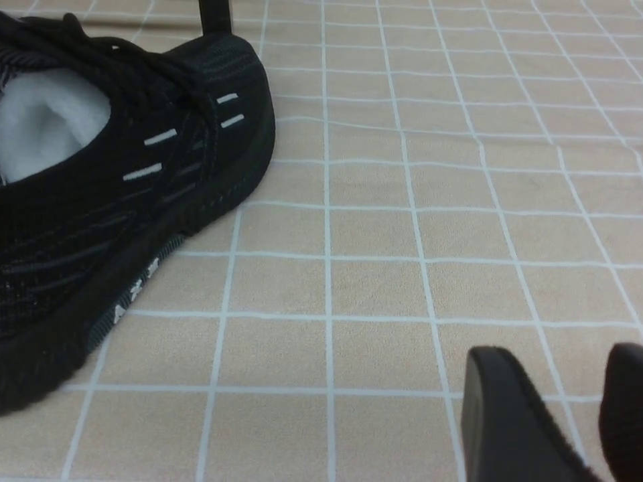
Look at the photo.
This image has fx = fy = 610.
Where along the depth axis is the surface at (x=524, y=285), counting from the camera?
29.7 centimeters

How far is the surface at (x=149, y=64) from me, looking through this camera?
30.9 centimeters

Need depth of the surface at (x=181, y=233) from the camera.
31.0 centimeters

